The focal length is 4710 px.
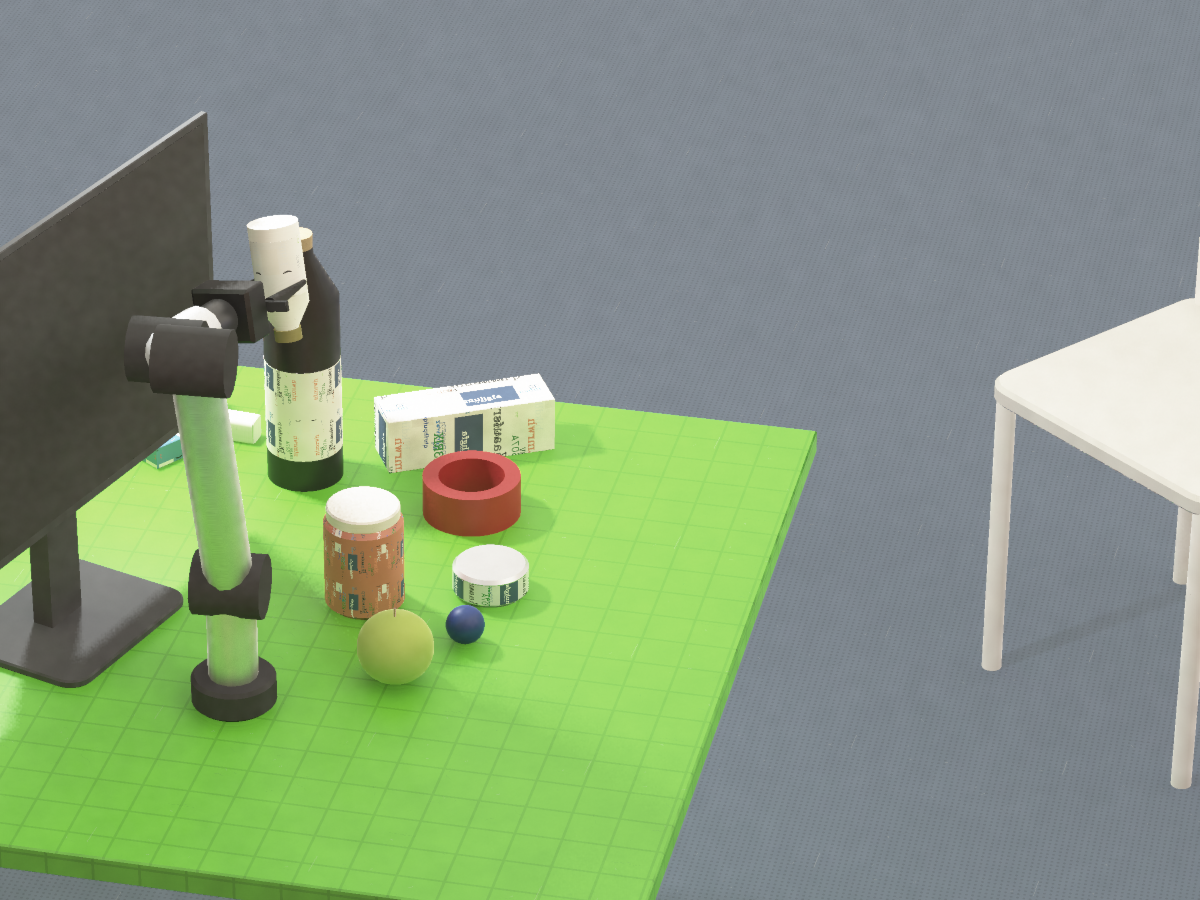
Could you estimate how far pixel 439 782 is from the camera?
4.895m

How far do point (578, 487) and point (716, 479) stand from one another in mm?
161

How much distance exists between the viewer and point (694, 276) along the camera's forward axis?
303.47 inches

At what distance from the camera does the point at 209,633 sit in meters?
4.968

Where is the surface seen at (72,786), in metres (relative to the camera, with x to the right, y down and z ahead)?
(-0.547, 0.349, 4.884)

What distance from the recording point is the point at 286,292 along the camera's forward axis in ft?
16.514

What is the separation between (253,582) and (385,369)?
252.4 centimetres

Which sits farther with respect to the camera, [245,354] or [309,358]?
[245,354]

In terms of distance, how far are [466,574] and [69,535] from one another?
0.438 metres

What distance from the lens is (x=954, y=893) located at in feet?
20.340

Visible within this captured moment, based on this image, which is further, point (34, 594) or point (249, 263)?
point (249, 263)

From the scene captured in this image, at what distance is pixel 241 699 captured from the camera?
16.320 feet

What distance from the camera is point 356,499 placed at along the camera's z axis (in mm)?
5151

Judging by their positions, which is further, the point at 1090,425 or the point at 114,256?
the point at 1090,425

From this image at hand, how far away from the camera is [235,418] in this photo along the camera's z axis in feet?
18.034

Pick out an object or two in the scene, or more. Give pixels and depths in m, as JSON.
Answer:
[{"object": "bottle", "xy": [280, 269], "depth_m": 5.064}, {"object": "ball", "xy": [465, 624], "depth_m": 5.102}]

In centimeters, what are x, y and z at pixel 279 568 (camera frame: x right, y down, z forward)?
(-35.8, 13.3, 526.4)

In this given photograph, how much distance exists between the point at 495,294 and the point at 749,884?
1.696m
